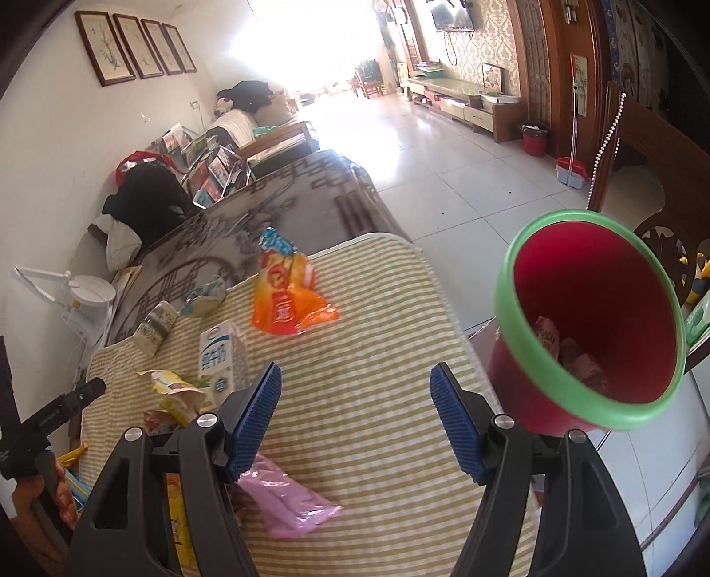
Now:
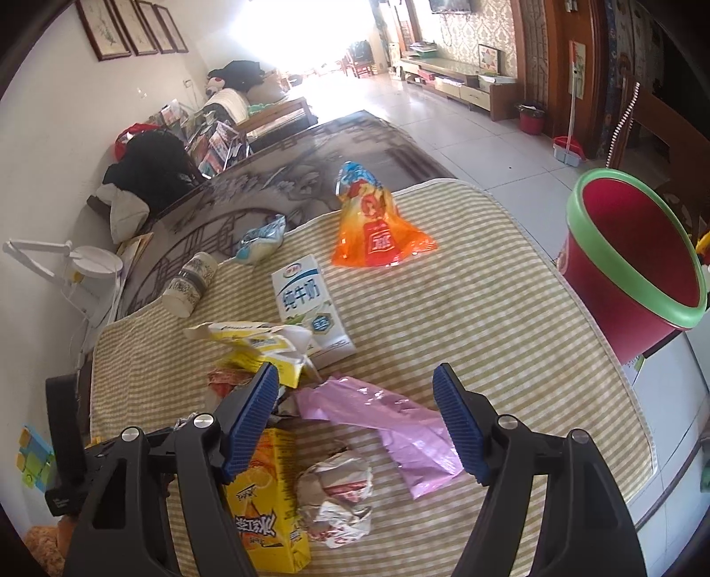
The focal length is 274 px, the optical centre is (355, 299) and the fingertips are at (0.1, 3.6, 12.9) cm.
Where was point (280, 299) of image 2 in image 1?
[201, 358]
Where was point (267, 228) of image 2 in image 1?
[208, 286]
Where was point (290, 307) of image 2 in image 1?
[205, 367]
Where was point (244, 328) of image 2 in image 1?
[163, 383]
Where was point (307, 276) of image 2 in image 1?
[221, 341]
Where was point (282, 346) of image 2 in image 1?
[179, 404]
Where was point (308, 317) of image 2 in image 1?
[214, 378]
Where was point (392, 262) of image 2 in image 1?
[297, 330]
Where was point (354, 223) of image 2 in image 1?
[264, 291]
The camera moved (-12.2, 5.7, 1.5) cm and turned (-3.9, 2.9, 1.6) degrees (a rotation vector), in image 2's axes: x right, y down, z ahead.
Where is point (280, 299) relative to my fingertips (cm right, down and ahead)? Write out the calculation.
In image 1: (201, 358)
Lens distortion: too large to triangulate
Depth ≈ 26.2 cm
Right of the camera ≈ -7.4 cm
Down from the camera ≈ 0.0 cm
From the fingertips = (right, down, depth) - fingertips = (-7.4, 0.0, 26.2) - (0.1, 3.6, 12.9) = (-7.5, -3.6, 13.3) cm
Between the fingers? no
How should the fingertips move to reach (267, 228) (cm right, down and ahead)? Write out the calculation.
In image 1: (208, 286)
Lens distortion: too large to triangulate
Depth ≈ 33.5 cm
Right of the camera ≈ -11.5 cm
Down from the camera ≈ -9.2 cm
From the fingertips = (right, down, depth) - fingertips = (-11.5, -9.2, 33.5) - (0.1, 3.6, 12.9) = (-11.6, -12.8, 20.6) cm
Between the fingers? no
